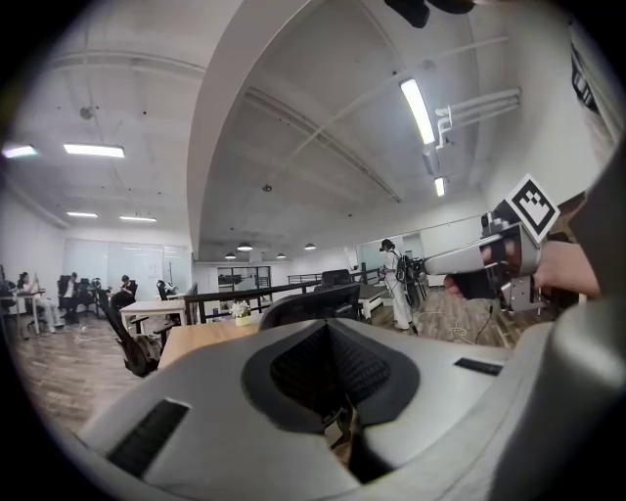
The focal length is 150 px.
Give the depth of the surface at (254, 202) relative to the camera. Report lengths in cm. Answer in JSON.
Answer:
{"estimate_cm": 390.8}
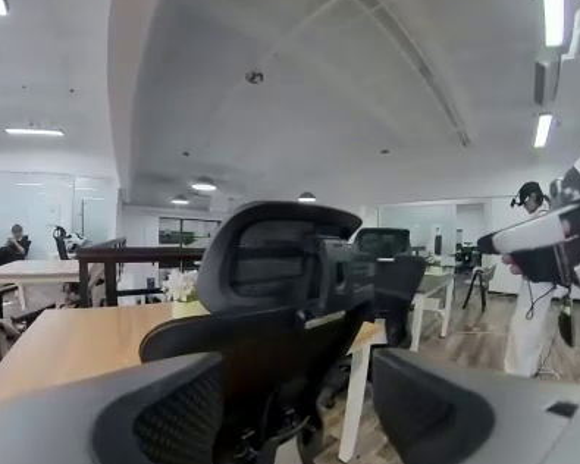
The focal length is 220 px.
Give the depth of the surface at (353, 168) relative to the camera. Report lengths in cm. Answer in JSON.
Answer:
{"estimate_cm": 553.4}
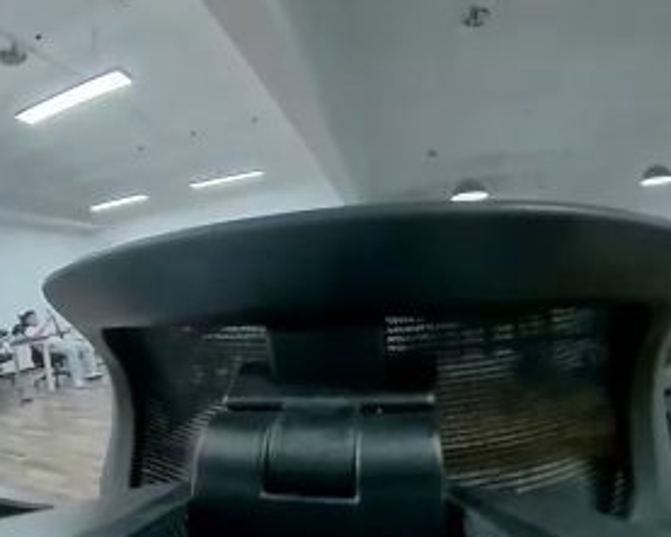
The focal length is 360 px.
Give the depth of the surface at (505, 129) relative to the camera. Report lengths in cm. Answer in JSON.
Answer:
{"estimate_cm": 474.8}
